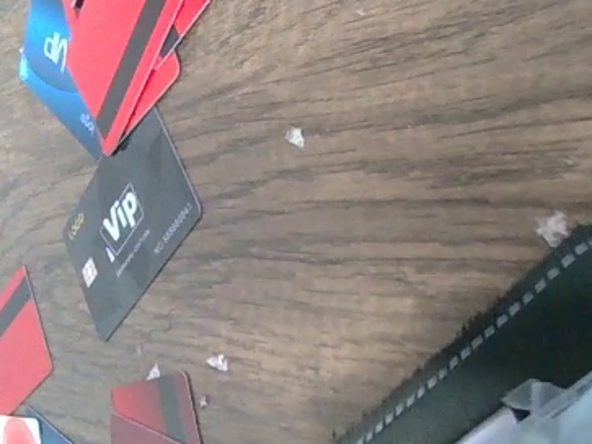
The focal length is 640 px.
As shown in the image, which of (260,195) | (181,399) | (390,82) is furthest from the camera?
(181,399)

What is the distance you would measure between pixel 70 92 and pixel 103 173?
41mm

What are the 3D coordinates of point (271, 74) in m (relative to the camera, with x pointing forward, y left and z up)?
(0.178, 0.006, 0.040)

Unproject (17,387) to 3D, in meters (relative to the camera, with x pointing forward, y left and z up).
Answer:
(0.318, 0.137, -0.082)

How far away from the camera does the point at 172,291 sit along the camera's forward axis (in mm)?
216

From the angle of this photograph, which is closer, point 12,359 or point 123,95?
point 123,95

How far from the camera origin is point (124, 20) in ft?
0.76

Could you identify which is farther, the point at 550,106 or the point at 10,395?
the point at 10,395

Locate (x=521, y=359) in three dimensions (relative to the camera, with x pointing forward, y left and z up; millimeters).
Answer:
(119, -44, -27)

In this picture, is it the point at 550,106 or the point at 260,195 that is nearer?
the point at 550,106

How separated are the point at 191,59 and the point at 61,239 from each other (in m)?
0.11

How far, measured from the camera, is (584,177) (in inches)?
4.51

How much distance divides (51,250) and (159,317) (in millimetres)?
87

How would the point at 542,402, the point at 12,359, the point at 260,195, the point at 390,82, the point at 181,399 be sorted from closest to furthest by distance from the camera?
1. the point at 542,402
2. the point at 390,82
3. the point at 260,195
4. the point at 181,399
5. the point at 12,359

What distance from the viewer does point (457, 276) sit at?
13.5 cm

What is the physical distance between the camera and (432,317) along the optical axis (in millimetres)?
139

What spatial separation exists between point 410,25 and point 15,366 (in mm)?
266

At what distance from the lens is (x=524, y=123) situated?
12.4cm

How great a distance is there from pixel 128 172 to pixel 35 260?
92 millimetres

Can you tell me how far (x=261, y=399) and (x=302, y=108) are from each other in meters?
0.08

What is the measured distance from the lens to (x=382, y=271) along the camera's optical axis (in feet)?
0.49

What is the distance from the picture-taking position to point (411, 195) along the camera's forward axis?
14.3 cm

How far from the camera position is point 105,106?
0.24 meters
